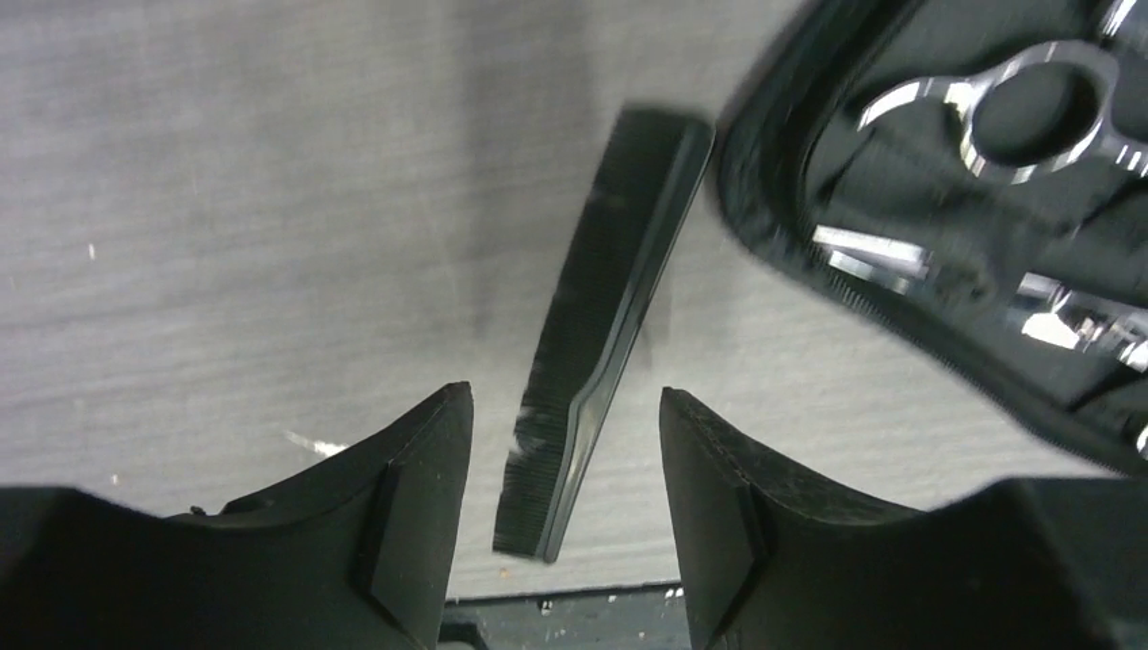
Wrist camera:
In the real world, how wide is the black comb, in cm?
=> 2.4
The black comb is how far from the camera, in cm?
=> 12.4
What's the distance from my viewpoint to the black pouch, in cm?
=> 12.8
